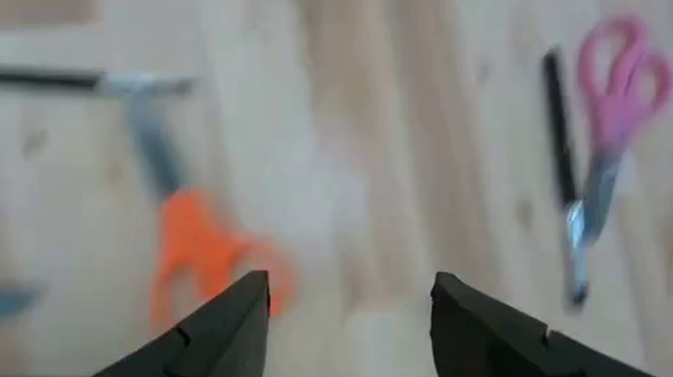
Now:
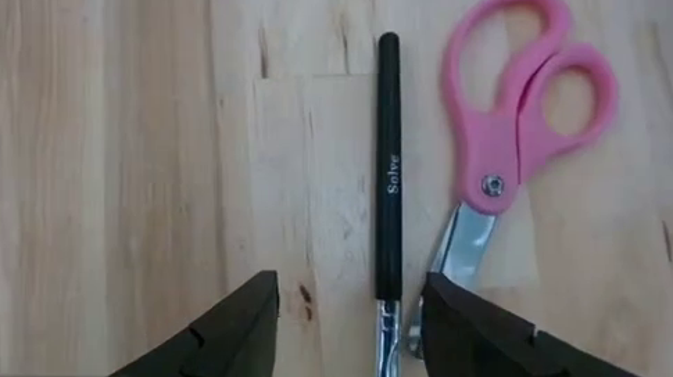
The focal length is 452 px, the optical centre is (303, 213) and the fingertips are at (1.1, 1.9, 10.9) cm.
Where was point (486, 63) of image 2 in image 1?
[601, 65]
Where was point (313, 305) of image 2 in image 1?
[529, 213]
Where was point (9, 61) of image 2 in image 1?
[335, 87]
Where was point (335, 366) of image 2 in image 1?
[545, 246]
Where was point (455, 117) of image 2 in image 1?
[589, 100]
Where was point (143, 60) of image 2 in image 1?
[416, 81]
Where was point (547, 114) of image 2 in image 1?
[637, 96]
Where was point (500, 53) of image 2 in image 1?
[607, 57]
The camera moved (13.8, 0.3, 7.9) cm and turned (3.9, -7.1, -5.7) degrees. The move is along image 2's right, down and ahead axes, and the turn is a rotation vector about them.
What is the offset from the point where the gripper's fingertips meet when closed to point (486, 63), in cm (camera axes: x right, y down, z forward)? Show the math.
Same point in image 1: (601, 65)
Lens distortion: small
Without the rotation = (601, 65) rotated by (-3.9, 7.1, 5.7) degrees = (696, 121)
Disparity in x = 696 - 486 = 210 px
Pixels from centre = 696 - 303 = 393 px
Depth = (focal length * move right - pixels from centre * move ahead) / disparity = (452 * 13.8 - 393 * 7.9) / 210 = (6237.6 - 3104.7) / 210 = 3132.9 / 210 = 14.9 cm
Right of the camera = (x - centre x) * depth / focal length = (486 - 303) * 14.9 / 452 = 6.0 cm
Down from the camera = (y - centre y) * depth / focal length = (63 - 213) * 14.9 / 452 = -4.9 cm
From the fingertips = (right, down, depth) - fingertips = (6.0, -4.9, 14.9) - (1.1, 1.9, 10.9) = (4.9, -6.8, 4.0) cm
If I closed now, would that point be between the fingertips? no
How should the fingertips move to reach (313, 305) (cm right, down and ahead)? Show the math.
Same point in image 1: (529, 213)
Lens distortion: small
Without the rotation = (529, 213) rotated by (-3.9, 7.1, 5.7) degrees = (602, 272)
Disparity in x = 602 - 313 = 289 px
Pixels from centre = 602 - 303 = 299 px
Depth = (focal length * move right - pixels from centre * move ahead) / disparity = (452 * 13.8 - 299 * 7.9) / 289 = (6237.6 - 2362.1) / 289 = 3875.5 / 289 = 13.4 cm
Right of the camera = (x - centre x) * depth / focal length = (313 - 303) * 13.4 / 452 = 0.3 cm
Down from the camera = (y - centre y) * depth / focal length = (305 - 213) * 13.4 / 452 = 2.7 cm
From the fingertips = (right, down, depth) - fingertips = (0.3, 2.7, 13.4) - (1.1, 1.9, 10.9) = (-0.8, 0.8, 2.5) cm
If I closed now, would that point be between the fingertips? no
